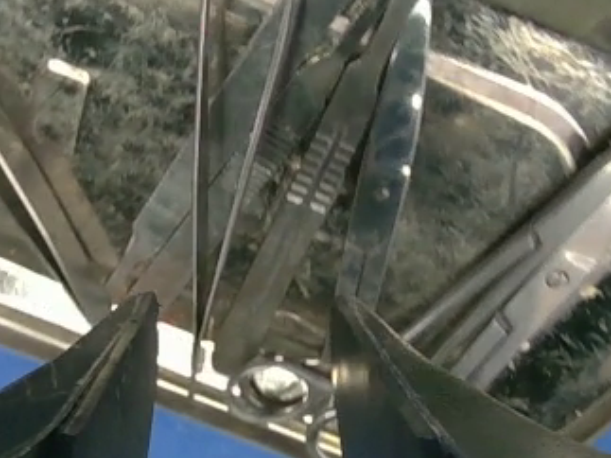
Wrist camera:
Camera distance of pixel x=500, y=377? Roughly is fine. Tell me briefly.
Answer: The depth of pixel x=500, y=377 is 0.20 m.
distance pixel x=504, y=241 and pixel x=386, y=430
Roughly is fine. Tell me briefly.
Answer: A string stretched from pixel x=504, y=241 to pixel x=386, y=430 would measure 0.09 m.
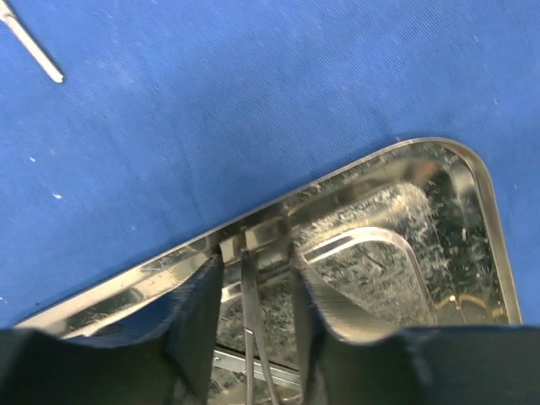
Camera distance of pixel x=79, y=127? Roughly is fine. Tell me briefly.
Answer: The depth of pixel x=79, y=127 is 0.12 m.
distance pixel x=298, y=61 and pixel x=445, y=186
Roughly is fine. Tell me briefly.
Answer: A string stretched from pixel x=298, y=61 to pixel x=445, y=186 would measure 0.08 m.
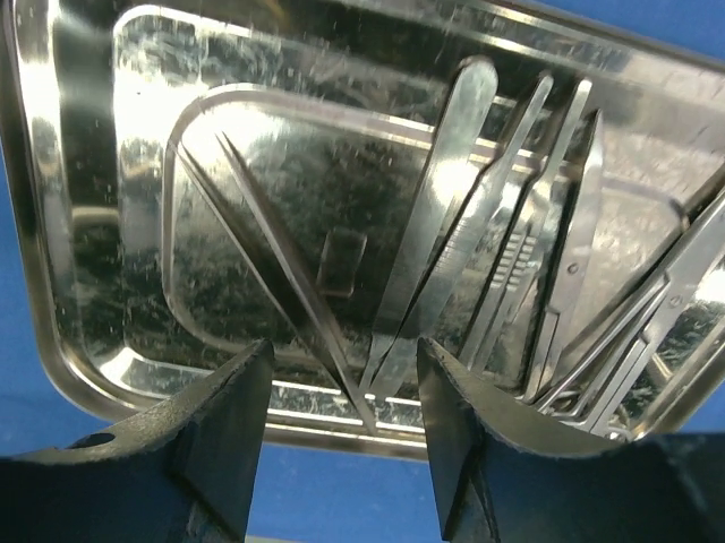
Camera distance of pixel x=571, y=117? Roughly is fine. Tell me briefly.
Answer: The depth of pixel x=571, y=117 is 0.12 m.
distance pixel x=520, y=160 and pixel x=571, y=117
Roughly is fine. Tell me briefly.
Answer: A string stretched from pixel x=520, y=160 to pixel x=571, y=117 would measure 0.02 m.
